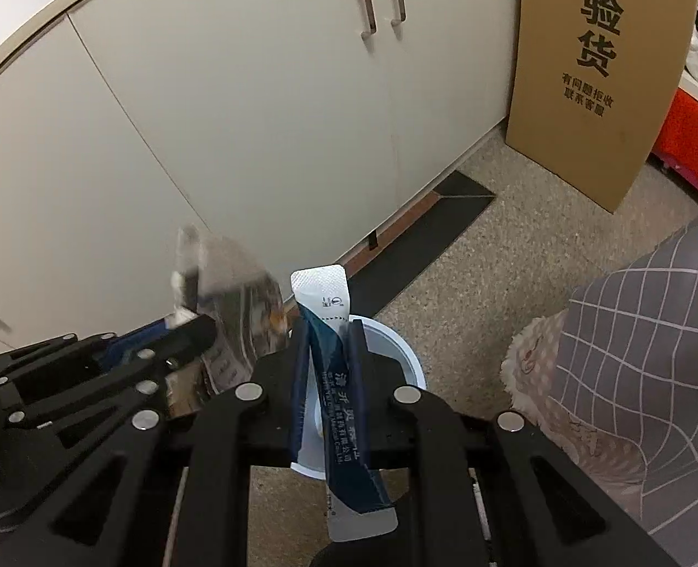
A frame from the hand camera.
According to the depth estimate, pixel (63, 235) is thirty centimetres from the camera.
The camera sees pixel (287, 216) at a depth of fifty-seven centimetres.
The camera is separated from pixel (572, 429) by thirty-two centimetres.
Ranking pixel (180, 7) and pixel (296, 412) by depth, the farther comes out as pixel (180, 7).
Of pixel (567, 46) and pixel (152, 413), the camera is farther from pixel (567, 46).
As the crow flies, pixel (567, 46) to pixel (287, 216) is seventy-nine centimetres.
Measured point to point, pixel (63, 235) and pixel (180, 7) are thirty centimetres apart.
